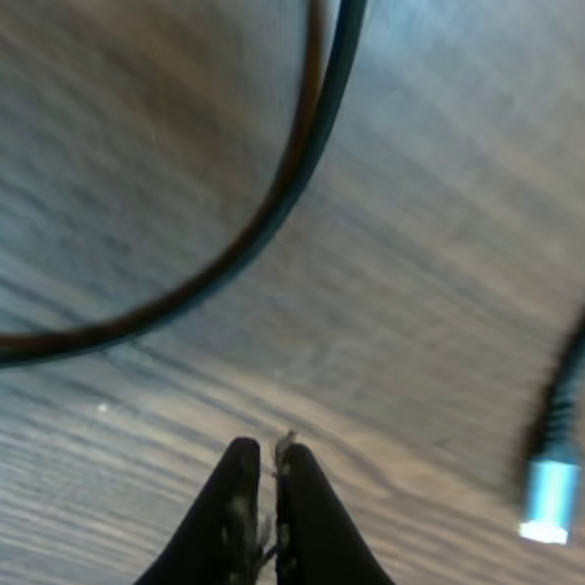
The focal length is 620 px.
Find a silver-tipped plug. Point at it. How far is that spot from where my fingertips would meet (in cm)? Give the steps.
Where the fingertips would meet: pixel (270, 471), depth ≈ 9.5 cm
Silver-tipped plug: pixel (553, 476), depth ≈ 14.8 cm
Ahead = object depth - fingertip depth = 14.8 - 9.5 = 5.3 cm
Right of the fingertips ≈ 6.8 cm
Down from the fingertips ≈ 2.0 cm
Distance = √(ahead² + right² + down²) = √(5.3² + 6.8² + 2.0²) = 8.9 cm
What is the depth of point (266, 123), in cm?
9.6
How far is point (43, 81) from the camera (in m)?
0.088
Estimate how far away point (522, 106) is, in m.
0.100
